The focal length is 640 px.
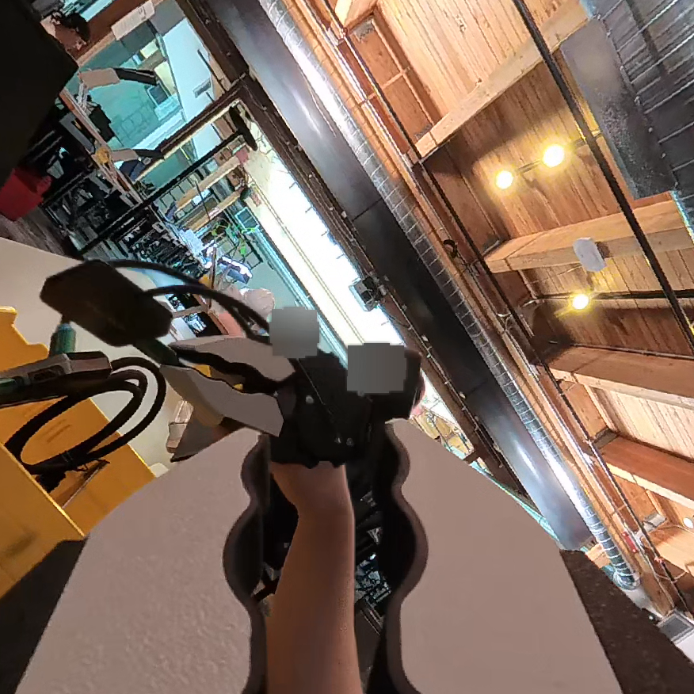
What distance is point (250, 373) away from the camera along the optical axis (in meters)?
0.458

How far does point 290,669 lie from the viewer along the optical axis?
43.8 cm

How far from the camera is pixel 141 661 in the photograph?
6.8 cm

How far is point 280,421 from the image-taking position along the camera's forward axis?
1.467 ft

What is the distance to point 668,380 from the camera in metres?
4.913

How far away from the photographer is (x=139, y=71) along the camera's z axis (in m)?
4.628

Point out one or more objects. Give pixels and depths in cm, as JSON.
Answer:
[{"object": "switch", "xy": [104, 303], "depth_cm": 39.3}]

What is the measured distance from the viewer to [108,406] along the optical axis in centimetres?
94.5
